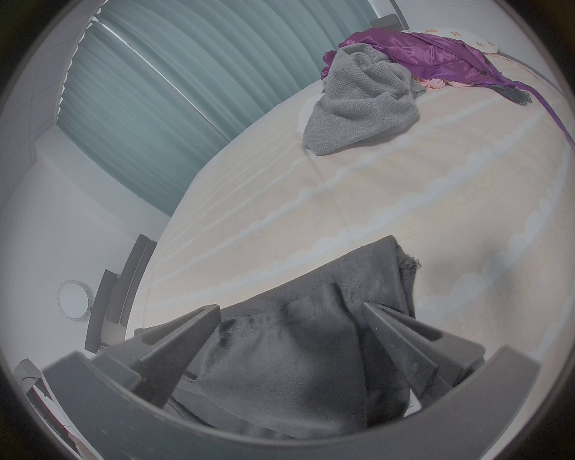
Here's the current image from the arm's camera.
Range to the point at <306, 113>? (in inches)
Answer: About 10.2 inches from the camera.
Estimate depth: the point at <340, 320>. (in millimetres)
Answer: The point at <340, 320> sits about 85 millimetres away.
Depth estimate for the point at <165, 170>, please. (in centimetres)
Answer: The depth is 148.6 centimetres.
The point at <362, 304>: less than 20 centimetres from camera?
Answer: yes
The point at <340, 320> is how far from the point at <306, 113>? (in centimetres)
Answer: I get 33.3 centimetres.
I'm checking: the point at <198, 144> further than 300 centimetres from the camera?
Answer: no
